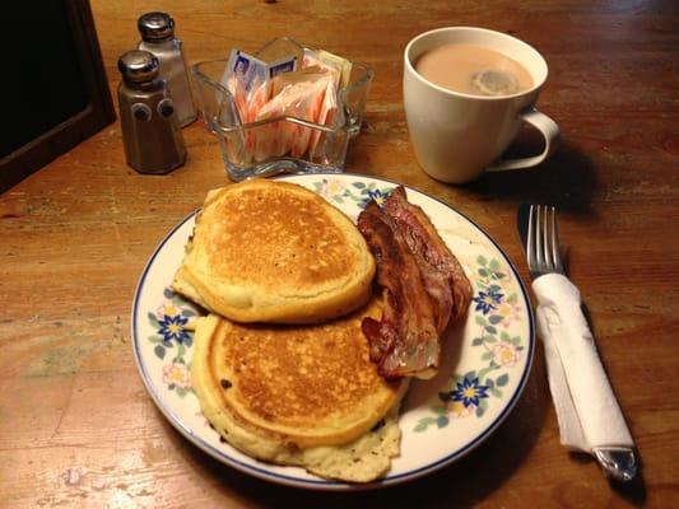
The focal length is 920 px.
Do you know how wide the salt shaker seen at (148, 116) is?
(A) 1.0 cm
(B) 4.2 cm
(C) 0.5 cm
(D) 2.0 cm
B
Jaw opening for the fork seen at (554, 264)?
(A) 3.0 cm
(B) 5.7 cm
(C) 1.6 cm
A
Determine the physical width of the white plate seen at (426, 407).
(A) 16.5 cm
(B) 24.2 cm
B
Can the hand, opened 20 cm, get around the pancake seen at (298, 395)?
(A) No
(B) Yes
B
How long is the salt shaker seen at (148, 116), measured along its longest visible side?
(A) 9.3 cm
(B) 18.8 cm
A
